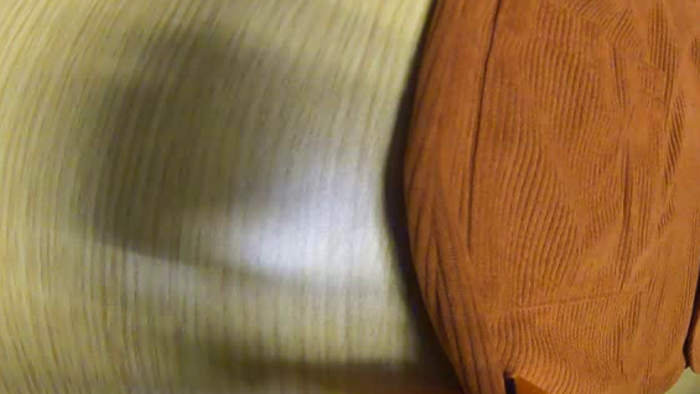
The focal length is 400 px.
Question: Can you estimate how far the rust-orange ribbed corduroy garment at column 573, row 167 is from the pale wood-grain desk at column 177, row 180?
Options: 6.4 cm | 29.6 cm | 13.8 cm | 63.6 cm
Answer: 13.8 cm

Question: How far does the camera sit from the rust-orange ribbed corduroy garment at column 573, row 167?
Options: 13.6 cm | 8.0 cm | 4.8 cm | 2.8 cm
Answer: 13.6 cm

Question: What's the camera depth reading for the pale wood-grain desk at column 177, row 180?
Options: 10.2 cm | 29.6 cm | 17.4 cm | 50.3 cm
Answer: 10.2 cm

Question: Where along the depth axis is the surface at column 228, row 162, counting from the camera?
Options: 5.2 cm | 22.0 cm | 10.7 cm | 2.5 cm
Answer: 10.7 cm

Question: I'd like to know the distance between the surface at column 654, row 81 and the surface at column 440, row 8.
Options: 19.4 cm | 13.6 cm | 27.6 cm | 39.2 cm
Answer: 13.6 cm

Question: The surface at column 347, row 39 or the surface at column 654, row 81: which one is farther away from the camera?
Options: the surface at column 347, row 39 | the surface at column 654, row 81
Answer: the surface at column 654, row 81

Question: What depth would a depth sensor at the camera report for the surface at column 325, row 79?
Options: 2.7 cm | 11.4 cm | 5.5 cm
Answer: 11.4 cm

